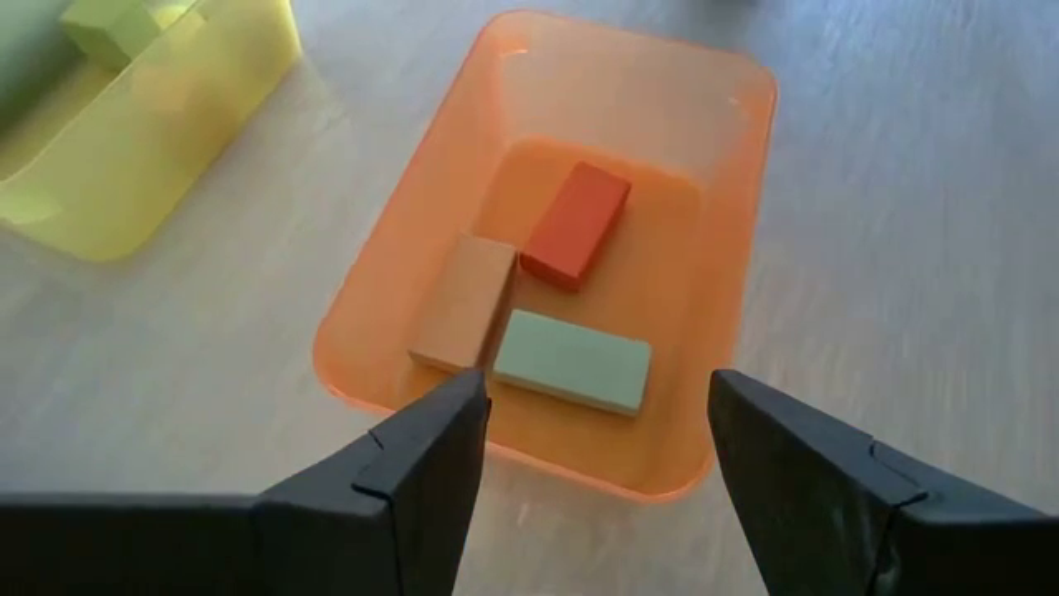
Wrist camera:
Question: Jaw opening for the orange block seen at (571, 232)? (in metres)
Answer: around 0.03 m

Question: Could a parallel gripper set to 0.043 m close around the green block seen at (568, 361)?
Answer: yes

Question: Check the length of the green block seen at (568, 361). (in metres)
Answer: around 0.06 m

